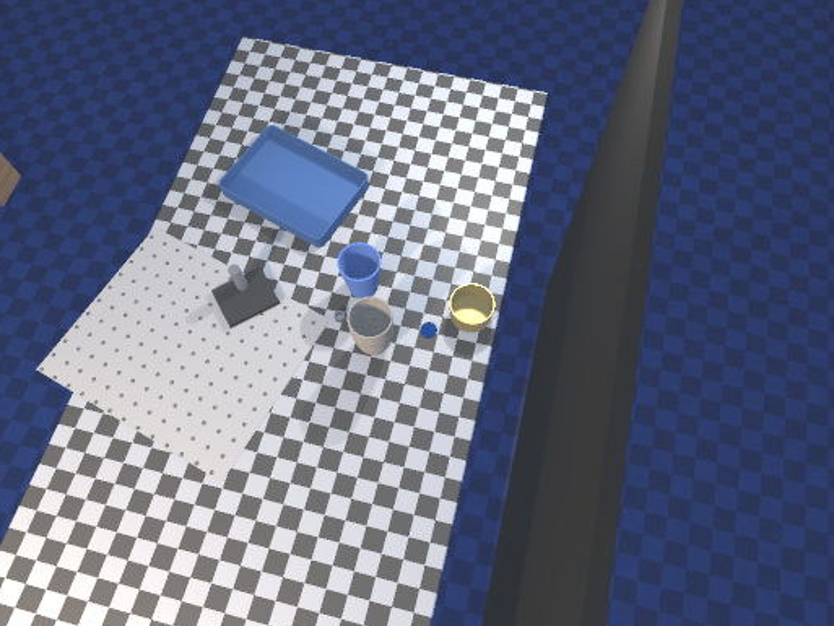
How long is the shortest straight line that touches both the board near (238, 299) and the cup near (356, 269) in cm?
about 10.8cm
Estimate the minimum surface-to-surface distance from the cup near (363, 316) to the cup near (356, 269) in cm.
about 3.5cm
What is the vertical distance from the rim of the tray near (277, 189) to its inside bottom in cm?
about 2.6cm
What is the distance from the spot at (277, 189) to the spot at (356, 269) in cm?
about 21.7cm
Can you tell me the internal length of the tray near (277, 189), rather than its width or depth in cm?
about 20.4cm
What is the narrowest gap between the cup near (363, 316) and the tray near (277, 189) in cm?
about 16.1cm
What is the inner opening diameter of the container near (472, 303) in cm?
about 6.4cm
